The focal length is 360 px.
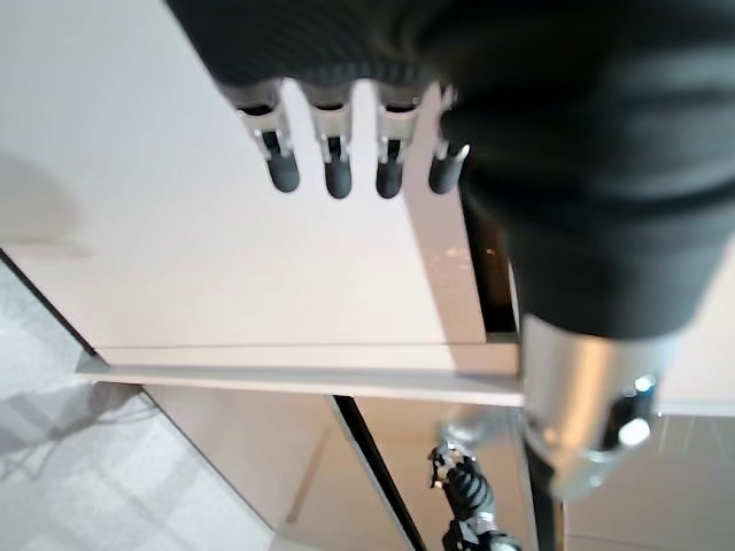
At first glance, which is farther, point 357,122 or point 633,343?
point 357,122

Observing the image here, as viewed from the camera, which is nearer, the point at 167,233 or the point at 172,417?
the point at 167,233

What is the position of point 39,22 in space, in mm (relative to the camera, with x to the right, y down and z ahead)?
(-304, -251, 323)

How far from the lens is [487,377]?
15.04 inches

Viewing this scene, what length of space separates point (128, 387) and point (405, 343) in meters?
0.804

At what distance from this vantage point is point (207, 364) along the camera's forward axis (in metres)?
0.607

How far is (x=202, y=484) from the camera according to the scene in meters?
1.036

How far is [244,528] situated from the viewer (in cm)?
116.1

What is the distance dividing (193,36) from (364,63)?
3.4 centimetres

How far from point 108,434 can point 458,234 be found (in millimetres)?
932

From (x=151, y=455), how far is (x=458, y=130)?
1109mm

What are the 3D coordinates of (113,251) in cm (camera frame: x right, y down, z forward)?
(-36.4, -6.3, 50.9)

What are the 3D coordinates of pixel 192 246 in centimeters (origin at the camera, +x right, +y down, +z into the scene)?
(-21.9, -6.1, 43.8)

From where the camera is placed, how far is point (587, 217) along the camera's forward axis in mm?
56

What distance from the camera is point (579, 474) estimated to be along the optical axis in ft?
0.360

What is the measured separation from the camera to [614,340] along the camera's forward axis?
70 millimetres

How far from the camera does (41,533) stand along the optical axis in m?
0.698

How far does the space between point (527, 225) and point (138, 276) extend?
588 millimetres

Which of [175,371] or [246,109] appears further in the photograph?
[175,371]

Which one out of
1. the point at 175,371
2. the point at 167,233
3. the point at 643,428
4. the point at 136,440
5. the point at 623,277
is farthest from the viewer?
the point at 136,440

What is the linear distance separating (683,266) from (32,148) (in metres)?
0.619

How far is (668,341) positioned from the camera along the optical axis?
0.232ft

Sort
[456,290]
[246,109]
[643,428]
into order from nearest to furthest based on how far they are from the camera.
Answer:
[643,428], [246,109], [456,290]
